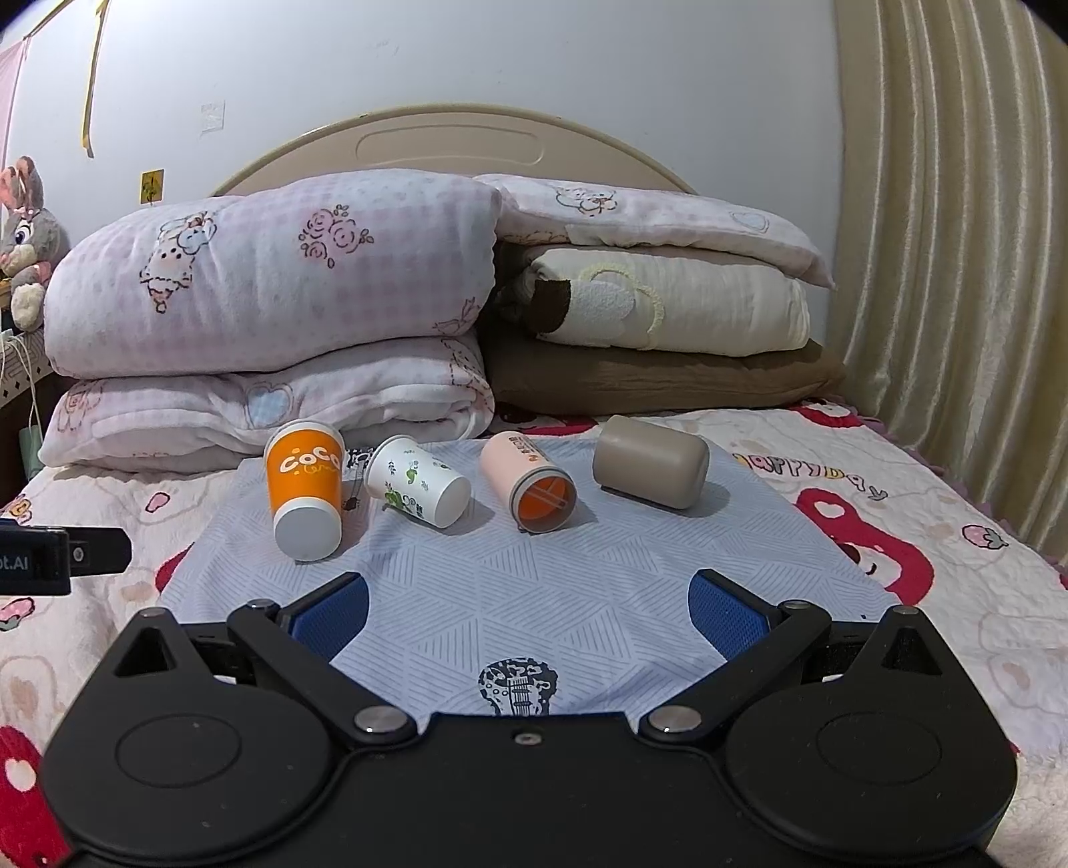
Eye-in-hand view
### Grasp planning: width of the small white cup seen at x=406, y=477?
A) 55 millimetres
B) 39 millimetres
A) 55 millimetres

### closer to camera: the printed bedsheet seen at x=843, y=456 or the orange cup seen at x=302, y=456?
A) the orange cup
B) the printed bedsheet
A) the orange cup

### What would a ruler say the small white cup seen at x=406, y=477 is, lengthwise?
A) 210 millimetres
B) 98 millimetres
B) 98 millimetres

